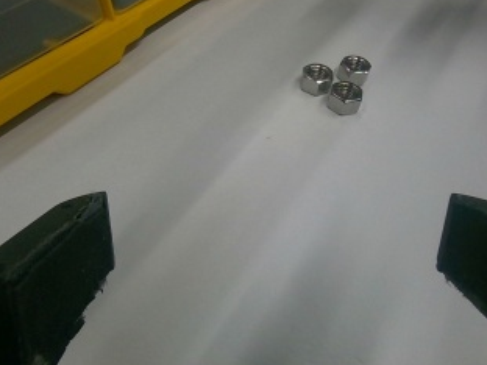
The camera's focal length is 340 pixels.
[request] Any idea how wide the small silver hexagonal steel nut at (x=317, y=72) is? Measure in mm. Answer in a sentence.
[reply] Edge to edge, the small silver hexagonal steel nut at (x=317, y=72) spans 21 millimetres.
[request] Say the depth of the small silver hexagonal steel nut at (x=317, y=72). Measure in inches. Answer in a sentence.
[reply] Along the camera's viewing axis, the small silver hexagonal steel nut at (x=317, y=72) is 9.4 inches out.
